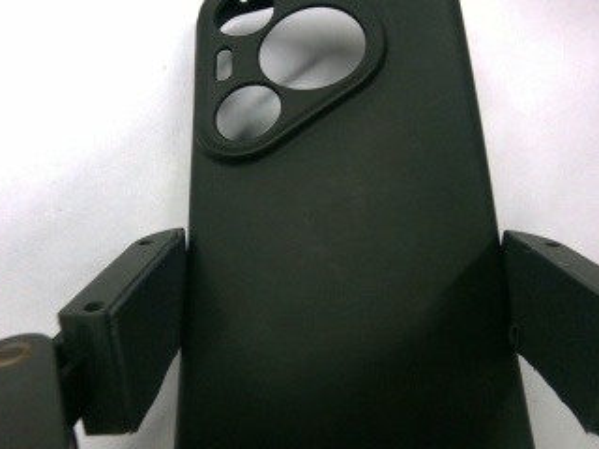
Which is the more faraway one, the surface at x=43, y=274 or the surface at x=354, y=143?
The surface at x=43, y=274

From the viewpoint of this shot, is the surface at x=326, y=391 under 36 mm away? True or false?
False

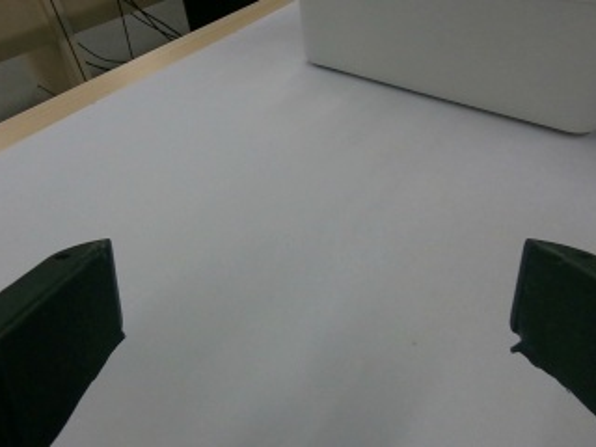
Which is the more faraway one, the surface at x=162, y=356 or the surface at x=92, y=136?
The surface at x=92, y=136

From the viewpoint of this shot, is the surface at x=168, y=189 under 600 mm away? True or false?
True

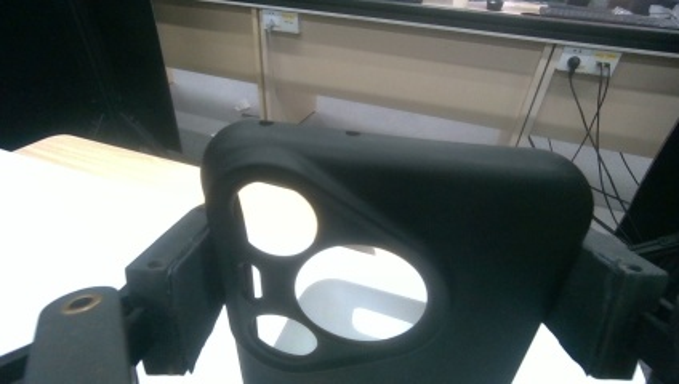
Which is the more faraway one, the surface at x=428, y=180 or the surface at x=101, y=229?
The surface at x=101, y=229

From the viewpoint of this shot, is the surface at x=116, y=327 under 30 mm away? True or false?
False

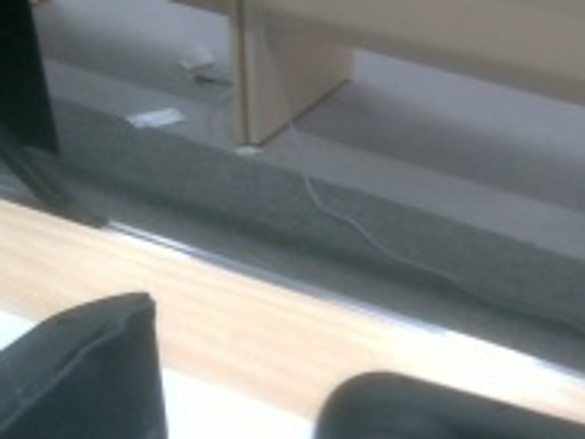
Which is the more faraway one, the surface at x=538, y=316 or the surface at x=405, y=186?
The surface at x=405, y=186

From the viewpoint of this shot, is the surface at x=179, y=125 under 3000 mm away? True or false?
True

